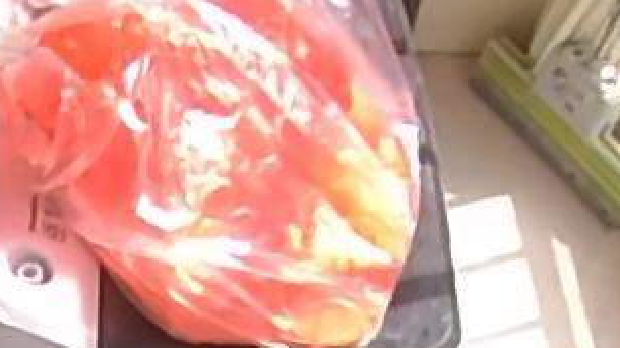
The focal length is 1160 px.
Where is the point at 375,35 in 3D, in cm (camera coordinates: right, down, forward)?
(4.5, -9.7, 82.8)

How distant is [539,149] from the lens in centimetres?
185.7

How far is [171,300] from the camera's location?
2.475ft

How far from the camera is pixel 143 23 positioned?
72.3 centimetres

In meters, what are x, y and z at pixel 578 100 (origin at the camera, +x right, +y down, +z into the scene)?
(0.404, -0.109, 1.819)

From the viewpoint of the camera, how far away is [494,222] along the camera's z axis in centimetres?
181.3

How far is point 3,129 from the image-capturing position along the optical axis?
2.479 ft

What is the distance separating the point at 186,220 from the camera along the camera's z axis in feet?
2.377

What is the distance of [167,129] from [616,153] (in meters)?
1.217

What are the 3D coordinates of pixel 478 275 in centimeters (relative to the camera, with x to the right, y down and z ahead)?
(25.1, 15.3, 176.4)

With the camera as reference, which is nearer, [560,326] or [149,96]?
[149,96]

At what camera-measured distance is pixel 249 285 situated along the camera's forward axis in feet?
2.479

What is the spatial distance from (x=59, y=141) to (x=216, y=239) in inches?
4.81

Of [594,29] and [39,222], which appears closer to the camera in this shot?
[39,222]

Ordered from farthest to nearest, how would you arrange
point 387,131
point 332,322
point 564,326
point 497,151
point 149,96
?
point 497,151, point 564,326, point 387,131, point 332,322, point 149,96

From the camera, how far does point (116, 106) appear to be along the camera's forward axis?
0.706m

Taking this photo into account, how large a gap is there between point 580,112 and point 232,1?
112.2cm

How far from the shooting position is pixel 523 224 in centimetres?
177.7

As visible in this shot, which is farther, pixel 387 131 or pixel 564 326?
pixel 564 326

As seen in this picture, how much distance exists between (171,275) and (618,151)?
1203 millimetres

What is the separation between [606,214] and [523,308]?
219 millimetres

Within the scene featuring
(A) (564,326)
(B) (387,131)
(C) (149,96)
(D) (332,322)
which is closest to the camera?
(C) (149,96)

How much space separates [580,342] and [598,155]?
1.012ft
